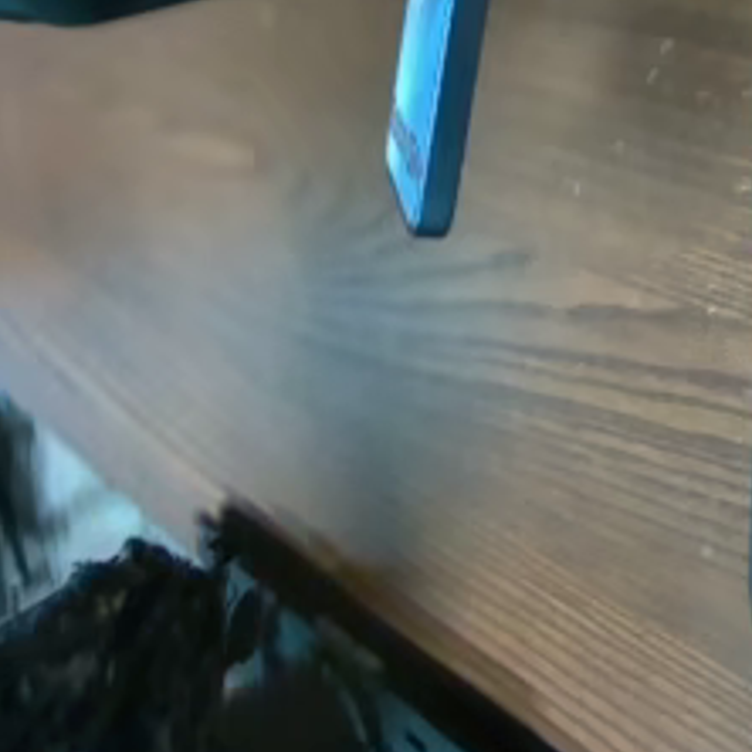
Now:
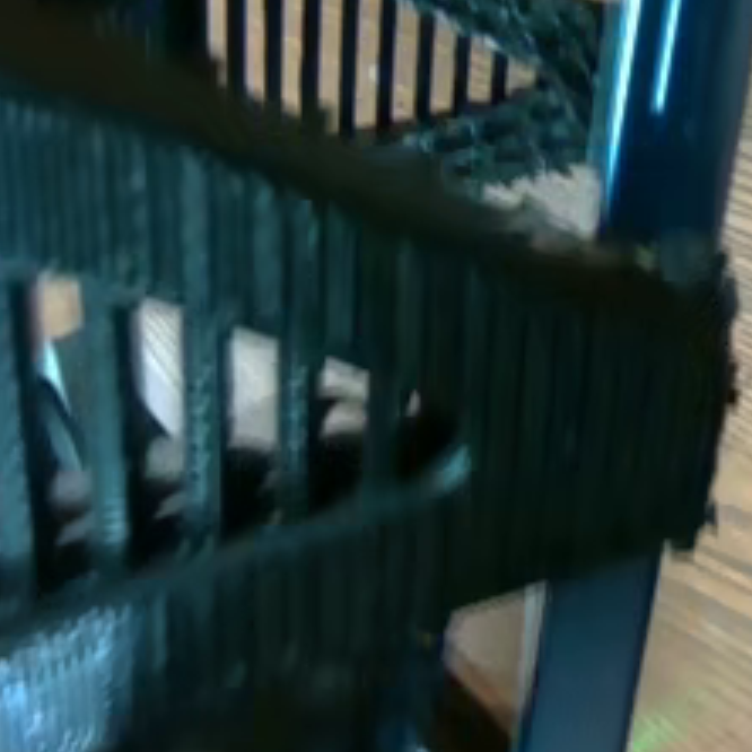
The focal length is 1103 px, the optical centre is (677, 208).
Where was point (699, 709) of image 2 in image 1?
[504, 491]
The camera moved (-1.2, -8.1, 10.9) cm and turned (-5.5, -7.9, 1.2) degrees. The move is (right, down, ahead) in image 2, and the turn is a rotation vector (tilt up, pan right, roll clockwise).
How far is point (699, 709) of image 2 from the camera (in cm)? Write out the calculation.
In image 1: (504, 491)
Lens distortion: small
Corrected for the turn = (504, 491) rotated by (5.5, 7.9, -1.2) degrees = (664, 380)
Disparity in y = 380 - 709 = -329 px
Pixels from centre = 380 - 208 = 172 px
Depth = (focal length * move down - pixels from centre * move ahead) / disparity = (1103 * (-8.1) - 172 * 10.9) / (-329) = (-8934.3 - 1874.8) / (-329) = -10809.1 / (-329) = 32.9 cm
